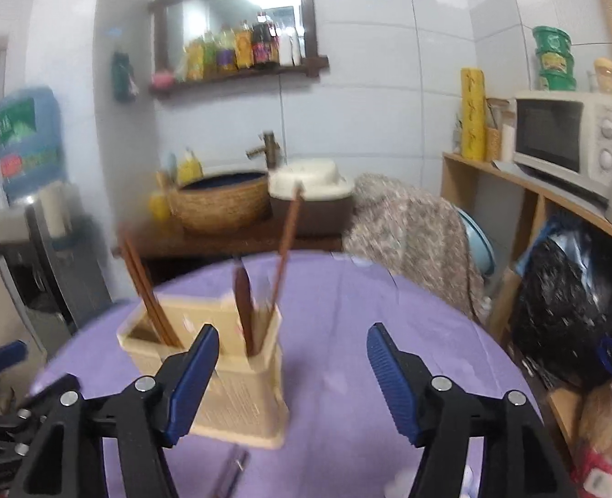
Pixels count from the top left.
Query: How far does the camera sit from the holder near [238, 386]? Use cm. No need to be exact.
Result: 20 centimeters
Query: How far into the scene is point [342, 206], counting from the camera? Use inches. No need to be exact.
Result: 29 inches
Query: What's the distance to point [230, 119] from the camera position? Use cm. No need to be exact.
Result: 107 centimeters
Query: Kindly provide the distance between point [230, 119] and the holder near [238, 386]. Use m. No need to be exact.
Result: 1.13 meters
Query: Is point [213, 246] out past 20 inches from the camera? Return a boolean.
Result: True
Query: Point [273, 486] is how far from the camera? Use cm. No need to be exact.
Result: 21 centimeters
